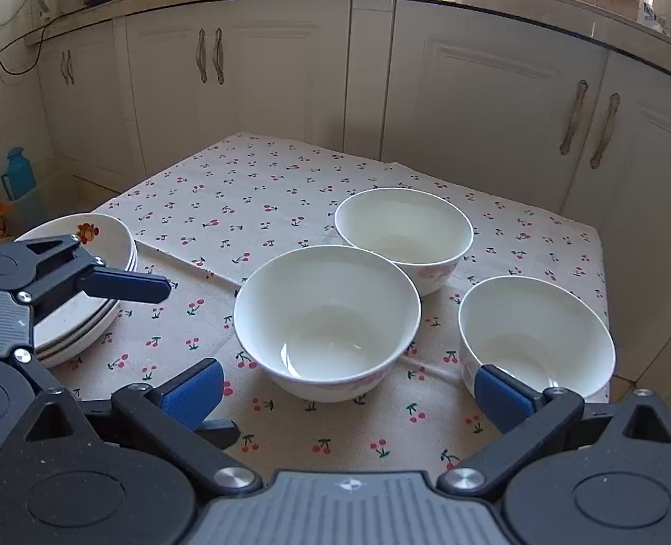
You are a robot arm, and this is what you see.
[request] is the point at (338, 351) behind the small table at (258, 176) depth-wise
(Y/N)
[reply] N.
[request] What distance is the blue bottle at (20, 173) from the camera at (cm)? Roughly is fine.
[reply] 119 cm.
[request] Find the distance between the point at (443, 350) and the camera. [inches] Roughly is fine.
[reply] 10 in.
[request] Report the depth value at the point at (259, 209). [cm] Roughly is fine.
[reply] 42 cm.
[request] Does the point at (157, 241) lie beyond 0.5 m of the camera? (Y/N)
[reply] N.
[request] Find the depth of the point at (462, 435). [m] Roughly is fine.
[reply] 0.21 m.
